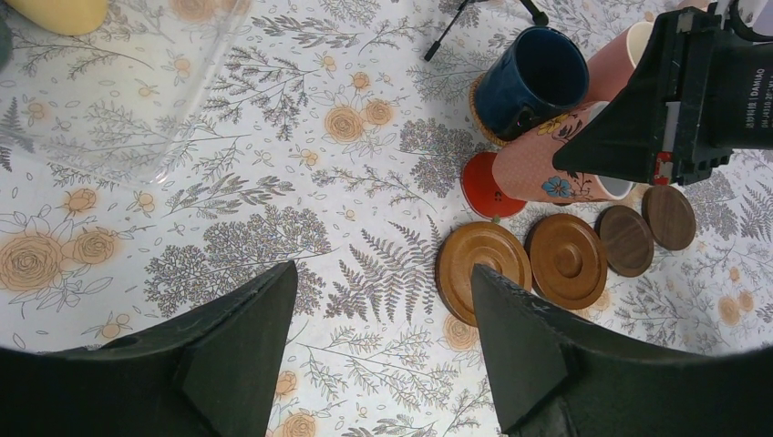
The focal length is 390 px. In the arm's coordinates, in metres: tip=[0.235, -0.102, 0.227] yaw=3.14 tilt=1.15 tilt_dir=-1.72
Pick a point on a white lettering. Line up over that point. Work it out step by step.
White lettering: pixel (754, 98)
Spot straight below the gripper: (306, 302)
Gap right in the picture ≈ 0.190 m
Gap up in the picture ≈ 0.094 m
Picture right, in the arm's axes = (cos(yaw), sin(yaw)) = (cos(3.14), sin(3.14)) = (-1.000, 0.002)
Picture up, in the arm's axes = (-sin(yaw), cos(yaw)) = (-0.002, -1.000)
Move = gap right × picture right + gap up × picture up = 0.190 × (-1.000, 0.002) + 0.094 × (-0.002, -1.000) = (-0.190, -0.094) m
New position = tip + move = (0.235, -0.102) + (-0.190, -0.094) = (0.045, -0.196) m
Distance to move = √((-0.190)² + (-0.094)²) = 0.212 m
Lined up before the move (within 0.02 m)? 0.212 ≥ 0.02, so no
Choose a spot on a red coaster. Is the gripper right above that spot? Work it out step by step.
Red coaster: pixel (480, 187)
Spot straight below the gripper: (306, 302)
Gap right in the picture ≈ 0.182 m
Gap up in the picture ≈ 0.128 m
Picture right, in the arm's axes = (cos(yaw), sin(yaw)) = (cos(3.14), sin(3.14)) = (-1.000, 0.002)
Picture up, in the arm's axes = (-sin(yaw), cos(yaw)) = (-0.002, -1.000)
Move = gap right × picture right + gap up × picture up = 0.182 × (-1.000, 0.002) + 0.128 × (-0.002, -1.000) = (-0.182, -0.128) m
New position = tip + move = (0.235, -0.102) + (-0.182, -0.128) = (0.053, -0.230) m
Distance to move = √((-0.182)² + (-0.128)²) = 0.223 m
Lined up (within 0.02 m)? 0.223 ≥ 0.02, so no
